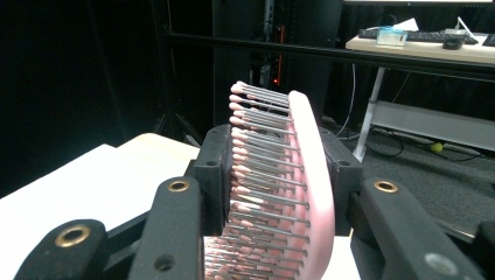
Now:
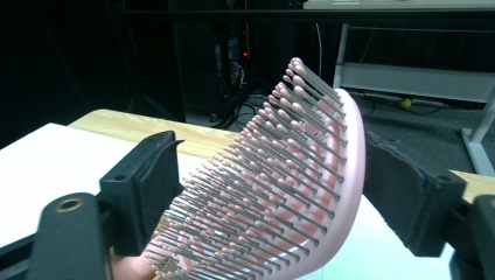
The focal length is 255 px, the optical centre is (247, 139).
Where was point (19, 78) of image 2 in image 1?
[67, 87]
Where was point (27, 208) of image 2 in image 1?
hidden
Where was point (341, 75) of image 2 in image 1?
[373, 113]
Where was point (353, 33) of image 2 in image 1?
[389, 73]
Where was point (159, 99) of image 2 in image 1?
[189, 117]
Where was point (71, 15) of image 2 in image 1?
[122, 33]
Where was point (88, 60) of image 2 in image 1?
[129, 74]
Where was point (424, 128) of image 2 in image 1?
[456, 176]
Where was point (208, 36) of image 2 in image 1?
[244, 62]
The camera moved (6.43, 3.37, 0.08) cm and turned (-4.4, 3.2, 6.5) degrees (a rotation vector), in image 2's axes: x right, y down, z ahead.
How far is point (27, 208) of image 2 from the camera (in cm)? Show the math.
Match in image 1: hidden, so can't triangulate
Estimated depth ≈ 30.3 cm
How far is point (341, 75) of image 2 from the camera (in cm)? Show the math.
Match in image 1: (373, 113)
Lens distortion: small
Without the rotation = (373, 113) rotated by (4.4, -3.2, -6.5) degrees = (352, 81)
Parallax in x = 352 - 341 = 11 px
Pixels from centre = 352 - 247 = 105 px
Depth = (focal length · move right - pixels from centre · move ahead) / parallax = (255 · 6.43 - 105 · 0.08) / 11 = (1639.65 - 8.4) / 11 = 1631.25 / 11 = 148.3 cm
